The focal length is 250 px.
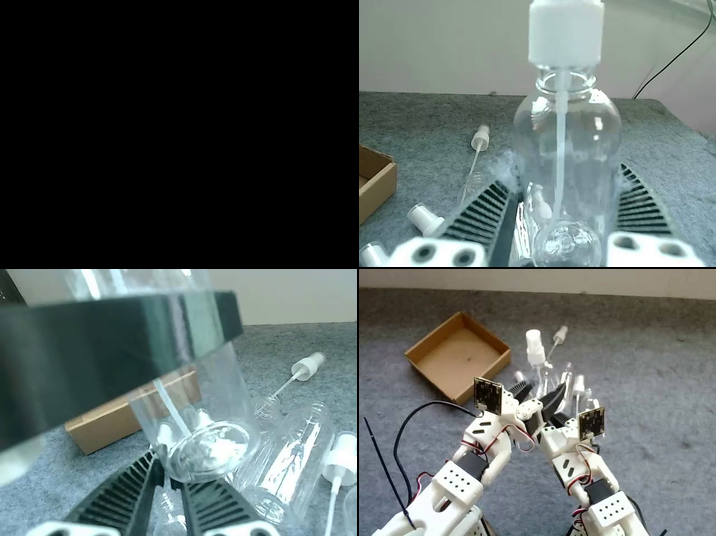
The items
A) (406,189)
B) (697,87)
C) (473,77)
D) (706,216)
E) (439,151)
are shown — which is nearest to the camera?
(406,189)

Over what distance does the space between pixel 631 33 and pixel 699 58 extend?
280 millimetres

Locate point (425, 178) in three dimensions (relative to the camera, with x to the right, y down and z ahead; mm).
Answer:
(-127, 51, 286)

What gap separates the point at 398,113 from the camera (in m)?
0.365

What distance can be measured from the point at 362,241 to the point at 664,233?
24.1 cm

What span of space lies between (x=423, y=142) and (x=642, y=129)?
0.423m

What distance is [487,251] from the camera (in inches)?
3.29

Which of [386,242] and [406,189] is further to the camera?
[406,189]

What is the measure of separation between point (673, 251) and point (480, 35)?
398mm

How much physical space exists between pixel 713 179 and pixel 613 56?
1.007ft

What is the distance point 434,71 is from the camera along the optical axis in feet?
1.330

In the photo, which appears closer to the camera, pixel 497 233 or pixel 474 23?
pixel 497 233

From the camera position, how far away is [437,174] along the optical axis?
295 millimetres

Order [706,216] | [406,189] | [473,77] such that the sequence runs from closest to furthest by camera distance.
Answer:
[406,189]
[706,216]
[473,77]

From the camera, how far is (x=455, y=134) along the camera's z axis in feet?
1.183

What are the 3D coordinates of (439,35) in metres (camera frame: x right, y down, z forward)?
(-0.145, -0.145, 0.373)

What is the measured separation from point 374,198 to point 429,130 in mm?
141

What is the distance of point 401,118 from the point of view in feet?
1.173

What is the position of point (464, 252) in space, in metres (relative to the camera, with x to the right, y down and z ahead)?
(-0.022, 0.037, 0.077)

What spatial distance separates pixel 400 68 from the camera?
380 mm

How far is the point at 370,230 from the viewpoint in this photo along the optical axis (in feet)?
0.735

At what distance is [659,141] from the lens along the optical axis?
1.682 feet

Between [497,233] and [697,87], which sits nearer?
[497,233]
